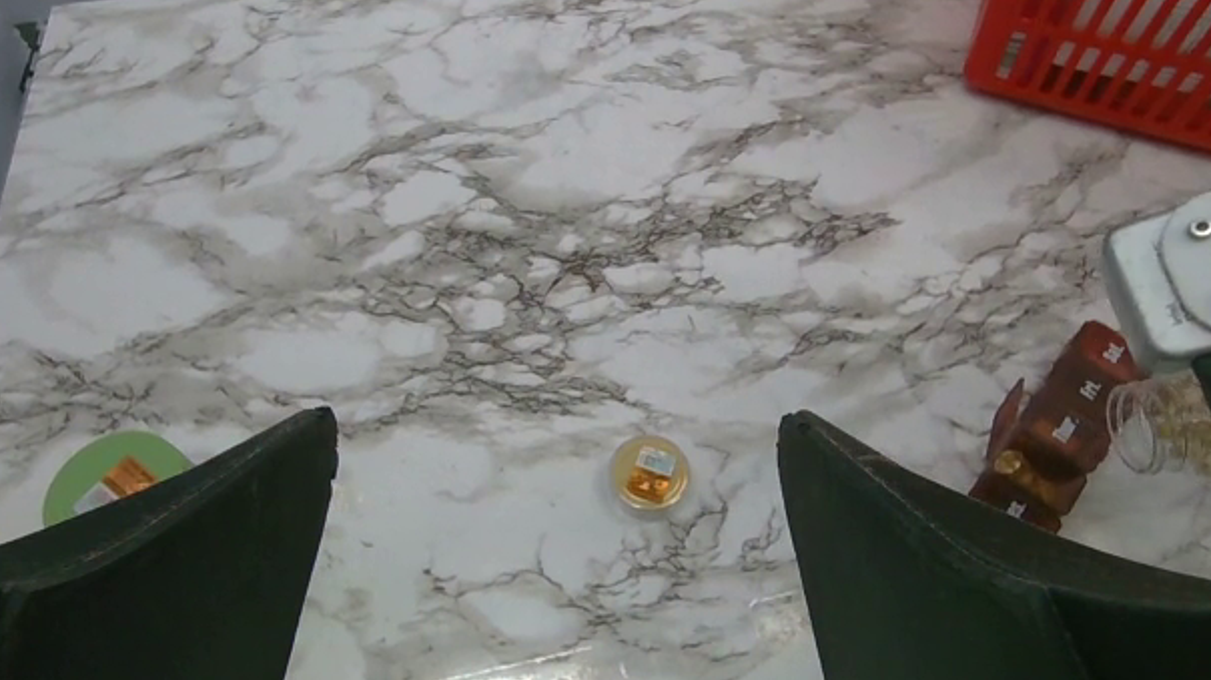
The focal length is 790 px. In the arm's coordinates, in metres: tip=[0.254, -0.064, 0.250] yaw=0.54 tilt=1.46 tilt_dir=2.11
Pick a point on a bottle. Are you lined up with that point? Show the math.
Bottle: at (1165, 428)
Going straight down, the gripper lands at: (582, 671)
Offset right in the image ≈ 0.223 m
Offset up in the image ≈ 0.065 m
Image right, in the arm's axes = (cos(yaw), sin(yaw)) = (cos(0.54), sin(0.54)) = (0.858, 0.514)
Image up, in the arm's axes = (-sin(yaw), cos(yaw)) = (-0.514, 0.858)
Move = offset right * image right + offset up * image up = 0.223 * (0.858, 0.514) + 0.065 * (-0.514, 0.858) = (0.158, 0.170) m
New position = tip + move = (0.254, -0.064) + (0.158, 0.170) = (0.412, 0.106) m
Distance to move = sqrt(0.158^2 + 0.170^2) = 0.232 m
Lined up (within 0.02 m)? 0.232 >= 0.02, so no
